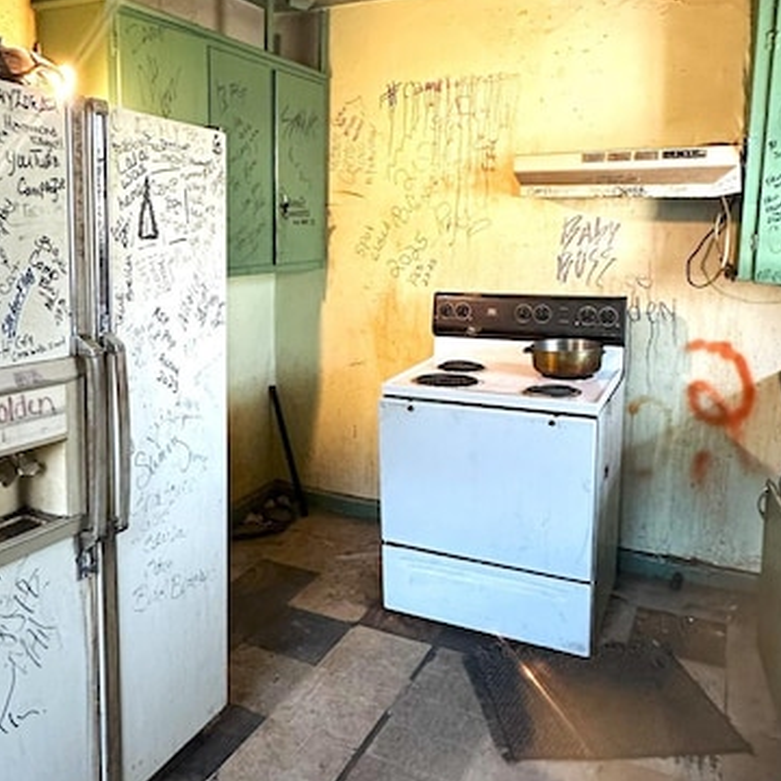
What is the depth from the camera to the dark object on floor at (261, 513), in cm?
374.8
